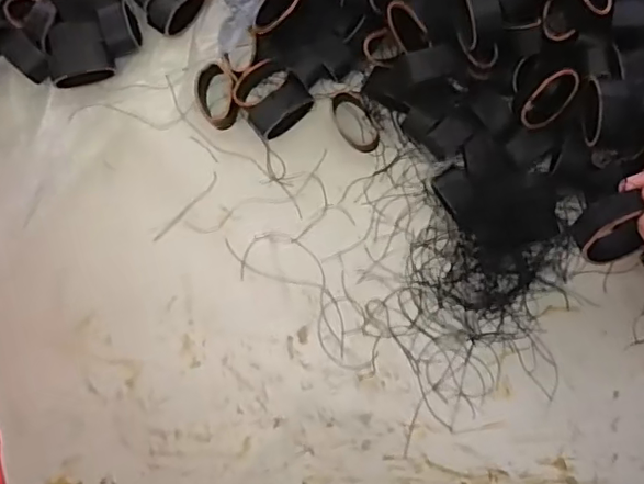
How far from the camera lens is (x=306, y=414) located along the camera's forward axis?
367 millimetres

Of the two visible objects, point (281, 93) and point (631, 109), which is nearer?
point (631, 109)

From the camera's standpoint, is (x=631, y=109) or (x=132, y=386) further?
(x=132, y=386)

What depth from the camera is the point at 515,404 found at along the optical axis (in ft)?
1.164

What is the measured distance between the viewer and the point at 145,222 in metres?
0.401

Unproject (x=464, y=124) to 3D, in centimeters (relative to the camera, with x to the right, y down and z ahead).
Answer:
(8.5, -7.0, 36.1)

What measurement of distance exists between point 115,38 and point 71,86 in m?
0.042

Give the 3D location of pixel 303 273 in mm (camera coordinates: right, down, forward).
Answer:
(-11, 19, 383)

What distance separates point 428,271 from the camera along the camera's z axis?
1.226ft

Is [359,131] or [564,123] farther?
[359,131]

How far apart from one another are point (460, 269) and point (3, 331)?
0.280 metres

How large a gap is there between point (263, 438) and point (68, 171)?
0.681 ft

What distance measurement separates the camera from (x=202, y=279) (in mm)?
391

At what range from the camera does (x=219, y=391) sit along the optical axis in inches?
14.94

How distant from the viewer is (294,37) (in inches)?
15.07

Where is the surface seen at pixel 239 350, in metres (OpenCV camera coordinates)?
(-0.048, 0.063, 0.381)

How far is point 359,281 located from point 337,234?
3.2cm

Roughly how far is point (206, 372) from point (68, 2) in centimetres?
24.8

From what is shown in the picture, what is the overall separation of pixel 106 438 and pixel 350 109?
24.4 cm

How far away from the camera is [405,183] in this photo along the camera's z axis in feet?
1.257

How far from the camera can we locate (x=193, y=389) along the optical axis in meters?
0.384
